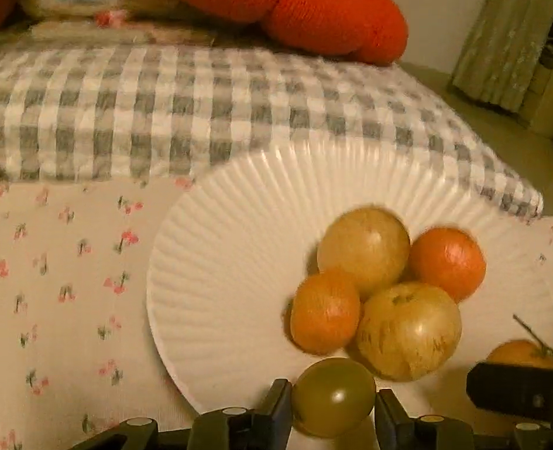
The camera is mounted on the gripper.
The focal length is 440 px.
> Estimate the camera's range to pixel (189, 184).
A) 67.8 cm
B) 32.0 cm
B
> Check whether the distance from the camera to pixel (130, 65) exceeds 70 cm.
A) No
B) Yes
A
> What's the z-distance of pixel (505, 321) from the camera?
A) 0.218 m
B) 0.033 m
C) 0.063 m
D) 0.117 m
A
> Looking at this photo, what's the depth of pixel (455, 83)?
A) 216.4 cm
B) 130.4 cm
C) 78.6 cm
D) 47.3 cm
A
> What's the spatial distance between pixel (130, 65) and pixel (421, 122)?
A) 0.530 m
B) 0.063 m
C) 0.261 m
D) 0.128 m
C
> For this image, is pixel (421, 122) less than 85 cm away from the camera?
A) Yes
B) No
A
